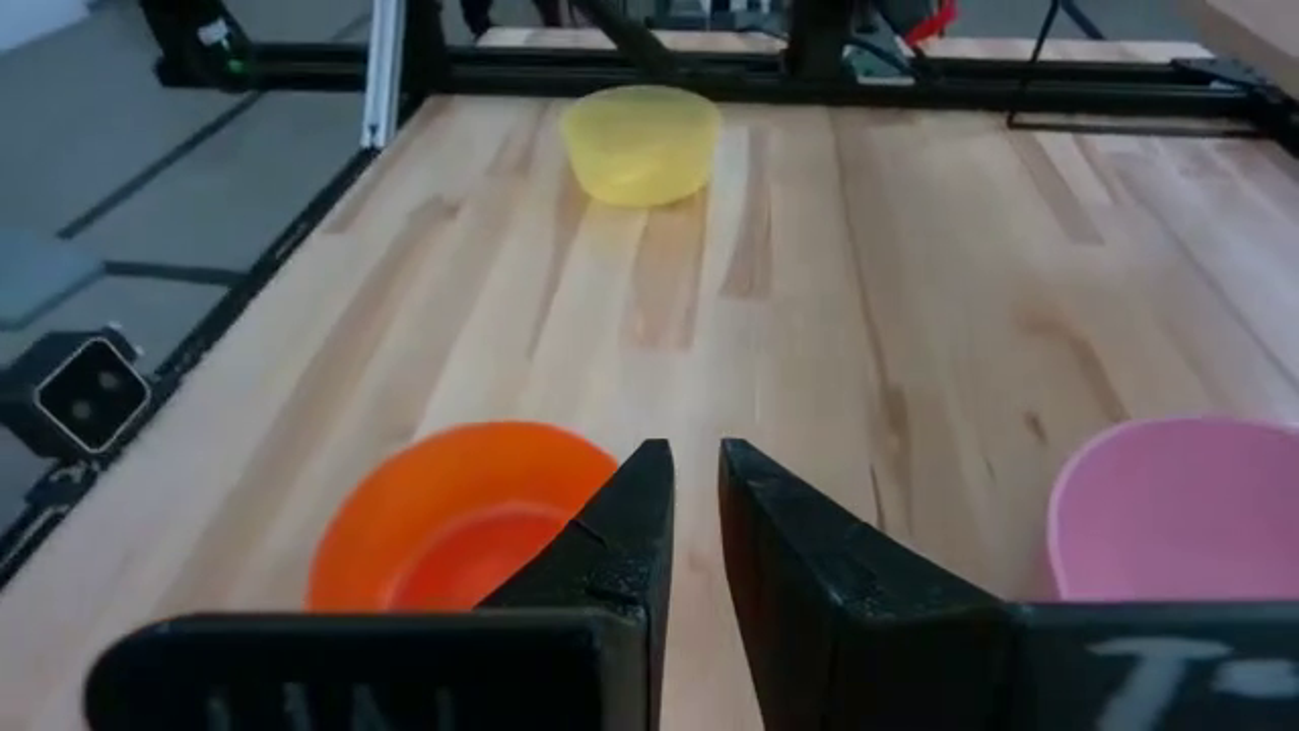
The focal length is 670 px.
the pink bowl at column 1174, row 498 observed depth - 8.6 inches
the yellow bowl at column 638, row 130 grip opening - 4.1 inches
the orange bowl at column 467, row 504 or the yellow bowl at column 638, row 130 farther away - the yellow bowl
